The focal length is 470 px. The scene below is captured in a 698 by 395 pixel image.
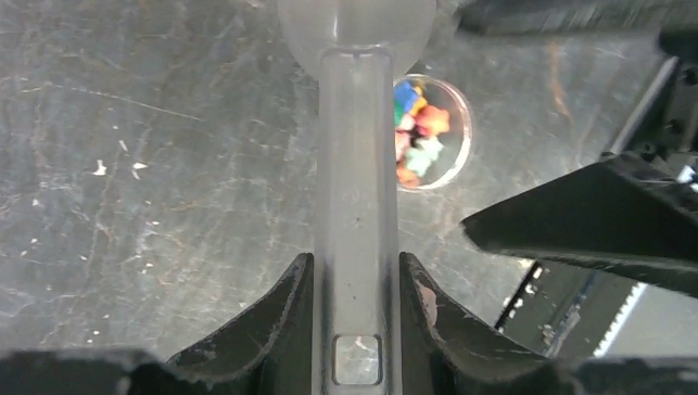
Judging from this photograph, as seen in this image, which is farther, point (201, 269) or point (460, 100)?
point (460, 100)

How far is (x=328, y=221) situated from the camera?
13.5 cm

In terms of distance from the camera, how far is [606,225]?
0.497 ft

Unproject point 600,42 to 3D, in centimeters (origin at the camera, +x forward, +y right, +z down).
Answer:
(43.0, 23.5, -14.4)

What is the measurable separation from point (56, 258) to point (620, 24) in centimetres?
35.7

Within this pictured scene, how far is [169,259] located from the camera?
0.350 meters

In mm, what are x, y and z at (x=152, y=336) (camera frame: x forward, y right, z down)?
(353, -147, 104)

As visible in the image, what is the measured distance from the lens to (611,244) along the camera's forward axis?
146mm

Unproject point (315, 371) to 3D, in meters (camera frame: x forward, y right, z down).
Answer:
(0.121, -0.009, 0.045)

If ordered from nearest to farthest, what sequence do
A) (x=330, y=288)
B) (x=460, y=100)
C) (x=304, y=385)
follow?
(x=304, y=385) → (x=330, y=288) → (x=460, y=100)

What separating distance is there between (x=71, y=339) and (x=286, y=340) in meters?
0.328

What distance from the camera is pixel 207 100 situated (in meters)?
0.344

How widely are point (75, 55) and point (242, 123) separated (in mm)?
116

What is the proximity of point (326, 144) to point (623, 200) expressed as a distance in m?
0.103

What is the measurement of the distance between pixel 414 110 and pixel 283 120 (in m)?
0.101

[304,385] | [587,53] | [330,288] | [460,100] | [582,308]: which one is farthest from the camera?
[582,308]

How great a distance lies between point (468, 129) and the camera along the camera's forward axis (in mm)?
402

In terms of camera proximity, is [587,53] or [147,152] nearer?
[147,152]

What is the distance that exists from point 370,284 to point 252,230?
249 mm

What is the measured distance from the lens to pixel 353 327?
12.4 cm

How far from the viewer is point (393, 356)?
0.123 metres

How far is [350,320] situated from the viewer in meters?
0.125

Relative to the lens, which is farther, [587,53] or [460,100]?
[587,53]
